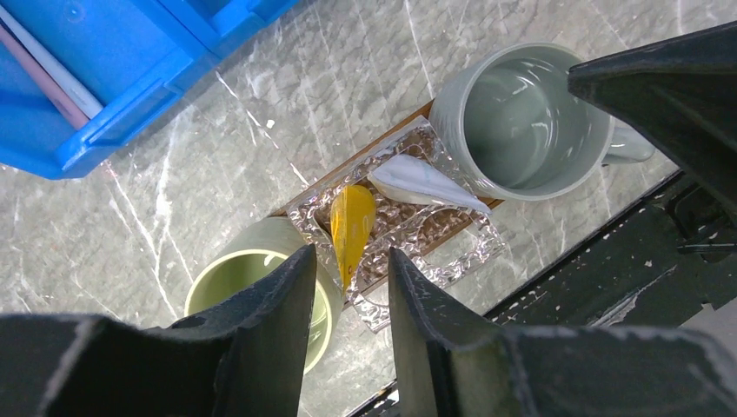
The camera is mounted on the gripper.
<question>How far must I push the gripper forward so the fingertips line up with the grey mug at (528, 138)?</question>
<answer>14.6 cm.</answer>
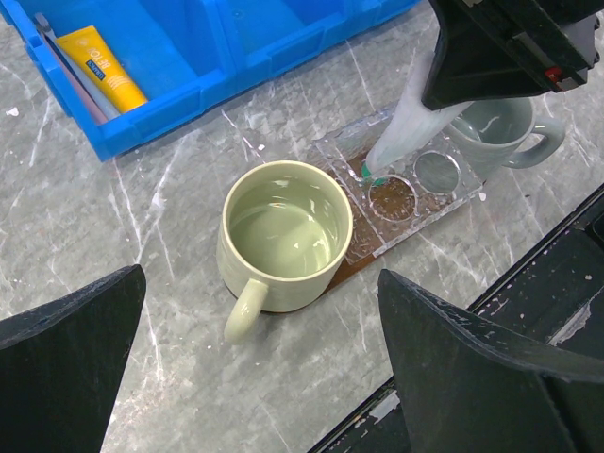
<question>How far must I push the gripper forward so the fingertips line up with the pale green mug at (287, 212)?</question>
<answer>15.4 cm.</answer>
